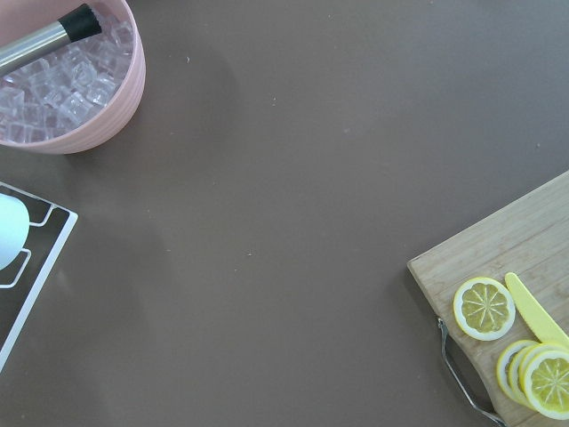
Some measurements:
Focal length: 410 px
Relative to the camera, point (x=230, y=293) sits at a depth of 0.439 m.
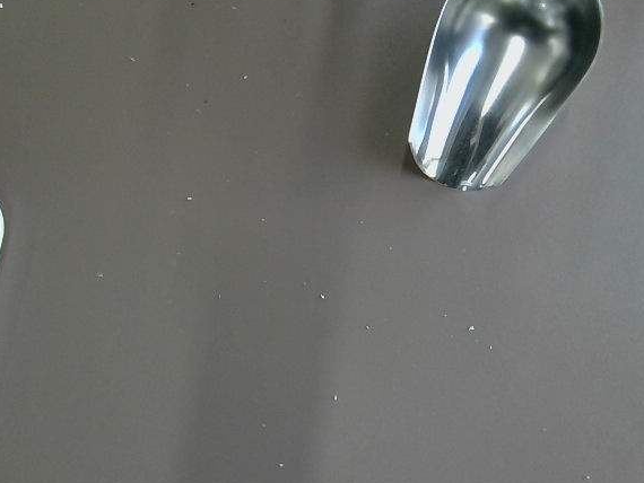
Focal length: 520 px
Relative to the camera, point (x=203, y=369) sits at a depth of 0.368 m.
